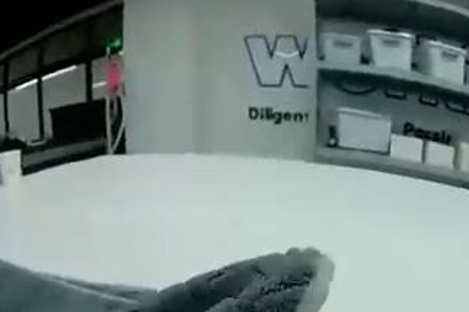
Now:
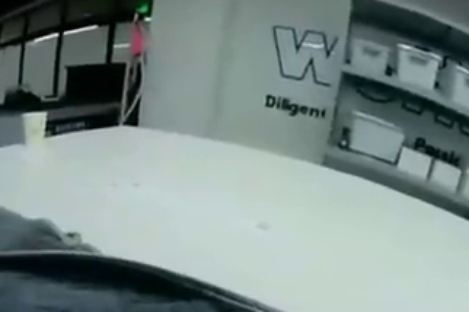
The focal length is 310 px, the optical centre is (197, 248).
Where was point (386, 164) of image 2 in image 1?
[378, 154]
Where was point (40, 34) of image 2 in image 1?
[20, 81]
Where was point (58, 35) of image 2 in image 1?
[38, 81]
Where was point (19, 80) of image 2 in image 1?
[6, 129]
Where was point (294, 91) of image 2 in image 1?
[275, 98]
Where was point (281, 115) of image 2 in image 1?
[266, 125]
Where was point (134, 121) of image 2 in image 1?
[122, 154]
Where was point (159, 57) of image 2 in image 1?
[136, 87]
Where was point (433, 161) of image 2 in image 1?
[424, 143]
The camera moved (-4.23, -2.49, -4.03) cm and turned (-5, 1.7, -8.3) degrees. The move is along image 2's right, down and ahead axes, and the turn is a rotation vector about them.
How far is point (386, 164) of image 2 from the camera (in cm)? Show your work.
Same point in image 1: (378, 154)
Lens distortion: too large to triangulate
Depth by eye ~ 171.0 cm
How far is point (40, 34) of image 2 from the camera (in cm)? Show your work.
Same point in image 1: (20, 81)
Lens distortion: too large to triangulate
Depth by eye ~ 335.4 cm
